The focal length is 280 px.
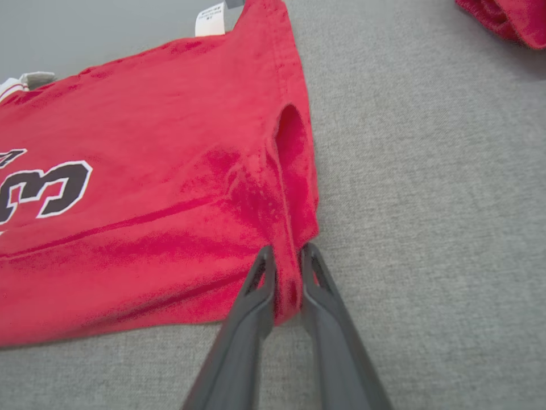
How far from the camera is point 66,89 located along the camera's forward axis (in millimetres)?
261

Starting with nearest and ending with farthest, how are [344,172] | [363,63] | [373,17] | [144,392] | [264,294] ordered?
[264,294], [144,392], [344,172], [363,63], [373,17]

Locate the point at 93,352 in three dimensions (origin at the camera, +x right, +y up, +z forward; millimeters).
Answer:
(-80, -65, 122)

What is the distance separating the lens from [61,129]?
8.60 inches

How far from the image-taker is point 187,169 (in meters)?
0.15

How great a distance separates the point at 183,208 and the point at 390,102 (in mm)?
125

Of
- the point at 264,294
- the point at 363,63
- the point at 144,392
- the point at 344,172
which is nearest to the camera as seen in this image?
the point at 264,294

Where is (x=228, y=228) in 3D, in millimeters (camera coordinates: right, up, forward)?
(-20, -10, 127)

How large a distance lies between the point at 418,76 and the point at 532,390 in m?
0.16

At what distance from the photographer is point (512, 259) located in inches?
3.84

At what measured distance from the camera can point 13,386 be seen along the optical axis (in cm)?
12.5

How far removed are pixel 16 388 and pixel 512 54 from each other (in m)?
0.31

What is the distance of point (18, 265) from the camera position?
149 mm

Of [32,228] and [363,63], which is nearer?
[32,228]

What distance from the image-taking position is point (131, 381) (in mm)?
111

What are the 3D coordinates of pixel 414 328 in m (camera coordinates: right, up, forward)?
(0.050, -0.044, 0.094)

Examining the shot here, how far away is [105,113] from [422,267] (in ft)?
0.77

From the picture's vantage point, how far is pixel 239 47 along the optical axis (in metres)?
0.22

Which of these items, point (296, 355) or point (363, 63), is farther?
point (363, 63)

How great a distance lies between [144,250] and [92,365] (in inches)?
2.12

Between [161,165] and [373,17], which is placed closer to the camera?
[161,165]

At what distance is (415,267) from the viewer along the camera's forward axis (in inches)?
4.13

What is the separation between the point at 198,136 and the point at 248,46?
0.299 ft
